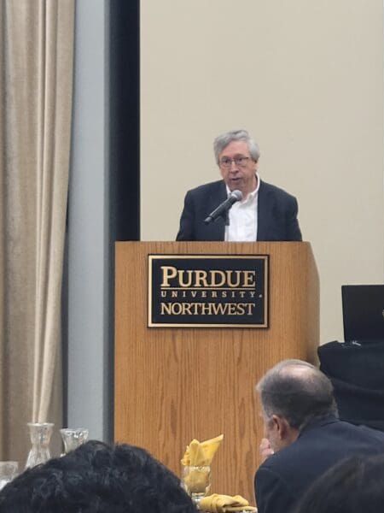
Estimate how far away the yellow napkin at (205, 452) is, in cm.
631.0
